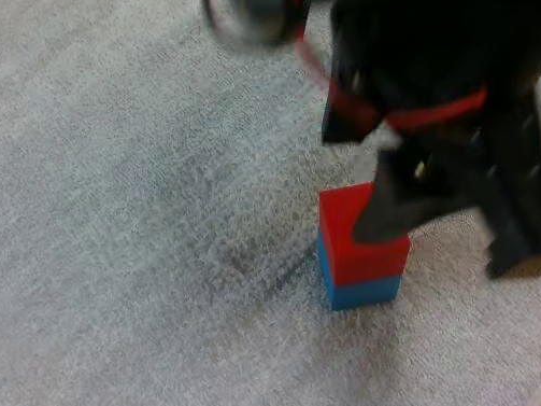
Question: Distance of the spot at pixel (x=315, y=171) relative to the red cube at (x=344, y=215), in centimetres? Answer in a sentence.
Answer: Taking depth into account, the red cube at (x=344, y=215) and the spot at pixel (x=315, y=171) are 11.0 centimetres apart.

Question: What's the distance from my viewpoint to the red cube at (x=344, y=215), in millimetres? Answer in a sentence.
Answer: The camera is separated from the red cube at (x=344, y=215) by 344 millimetres.

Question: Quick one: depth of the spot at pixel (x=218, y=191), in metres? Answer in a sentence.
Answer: The camera sees the spot at pixel (x=218, y=191) at a depth of 0.446 metres.

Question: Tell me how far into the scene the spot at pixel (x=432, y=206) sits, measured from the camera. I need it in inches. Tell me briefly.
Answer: The depth of the spot at pixel (x=432, y=206) is 10.3 inches.

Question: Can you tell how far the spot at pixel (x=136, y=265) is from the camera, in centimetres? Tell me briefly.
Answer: The depth of the spot at pixel (x=136, y=265) is 42.1 centimetres.

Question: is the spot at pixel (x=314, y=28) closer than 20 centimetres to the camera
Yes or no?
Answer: no

